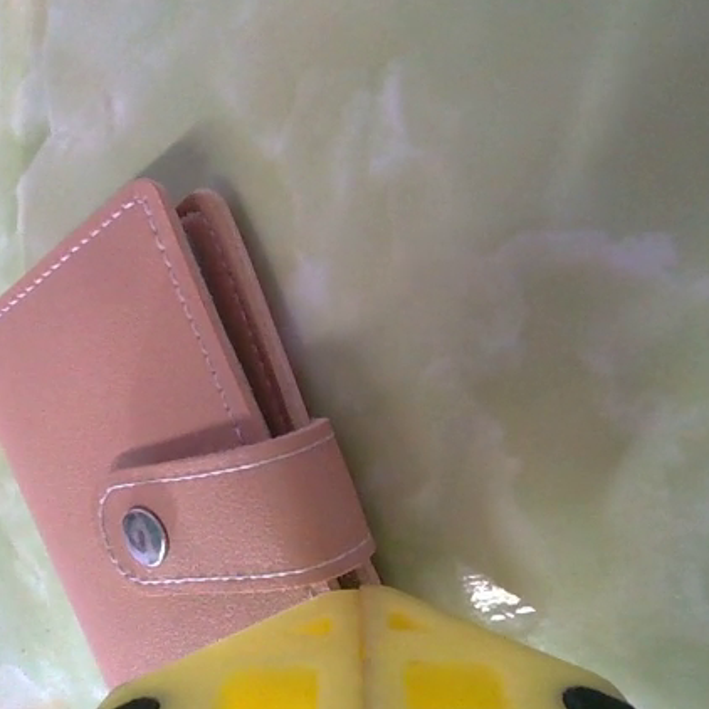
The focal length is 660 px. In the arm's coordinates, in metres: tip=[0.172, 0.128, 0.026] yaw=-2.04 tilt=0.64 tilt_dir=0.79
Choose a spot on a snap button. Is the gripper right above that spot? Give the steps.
Snap button: at (145, 536)
Spot straight below the gripper: (416, 568)
Gap right in the image: about -0.035 m
Gap up in the image: about 0.007 m
Image right, in the arm's axes = (cos(yaw), sin(yaw)) = (cos(-2.04), sin(-2.04)) = (-0.452, -0.892)
Image up, in the arm's axes = (-sin(yaw), cos(yaw)) = (0.892, -0.452)
Move = gap right * image right + gap up * image up = -0.035 * (-0.452, -0.892) + 0.007 * (0.892, -0.452) = (0.022, 0.028) m
Goal = tip + move = (0.172, 0.128) + (0.022, 0.028) = (0.194, 0.156) m
Length of the move = sqrt(0.022^2 + 0.028^2) = 0.036 m
Lined up (within 0.02 m)? 0.036 >= 0.02, so no
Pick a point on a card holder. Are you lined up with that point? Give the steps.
Card holder: at (126, 397)
Spot straight below the gripper: (416, 568)
Gap right in the image: about -0.041 m
Gap up in the image: about 0.028 m
Image right, in the arm's axes = (cos(yaw), sin(yaw)) = (cos(-2.04), sin(-2.04)) = (-0.452, -0.892)
Image up, in the arm's axes = (-sin(yaw), cos(yaw)) = (0.892, -0.452)
Move = gap right * image right + gap up * image up = -0.041 * (-0.452, -0.892) + 0.028 * (0.892, -0.452) = (0.044, 0.024) m
Goal = tip + move = (0.172, 0.128) + (0.044, 0.024) = (0.216, 0.152) m
Length of the move = sqrt(0.044^2 + 0.024^2) = 0.050 m
Lined up (within 0.02 m)? 0.050 >= 0.02, so no
